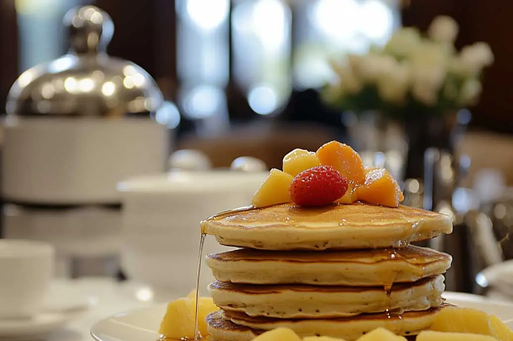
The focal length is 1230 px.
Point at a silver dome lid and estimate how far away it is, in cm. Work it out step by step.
Location: (85, 76)
Edge pixels: (11, 88), (149, 74)
Apparent size = sqrt((149 - 11)^2 + (88 - 74)^2) = 139 px
Physical size ≈ 13.1 cm
Distance from the camera = focal length * physical size / apparent size = 1230 * 13.1 / 139 = 115.9 cm
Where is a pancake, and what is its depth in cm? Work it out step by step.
Location: (325, 227)
Edge pixels: (201, 229), (451, 225)
Apparent size = sqrt((451 - 201)^2 + (229 - 225)^2) = 250 px
Physical size ≈ 12.4 cm
Distance from the camera = focal length * physical size / apparent size = 1230 * 12.4 / 250 = 61.0 cm
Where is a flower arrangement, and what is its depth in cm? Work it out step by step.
Location: (411, 73)
Edge pixels: (323, 91), (493, 58)
Apparent size = sqrt((493 - 323)^2 + (91 - 58)^2) = 173 px
Physical size ≈ 19.1 cm
Distance from the camera = focal length * physical size / apparent size = 1230 * 19.1 / 173 = 135.8 cm
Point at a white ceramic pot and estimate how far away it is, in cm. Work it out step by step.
Location: (176, 224)
Edge pixels: (128, 275), (226, 171)
Apparent size = sqrt((226 - 128)^2 + (275 - 171)^2) = 143 px
Physical size ≈ 10.5 cm
Distance from the camera = focal length * physical size / apparent size = 1230 * 10.5 / 143 = 90.3 cm
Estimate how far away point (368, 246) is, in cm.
60.6
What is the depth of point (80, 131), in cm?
110.9
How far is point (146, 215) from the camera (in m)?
0.898
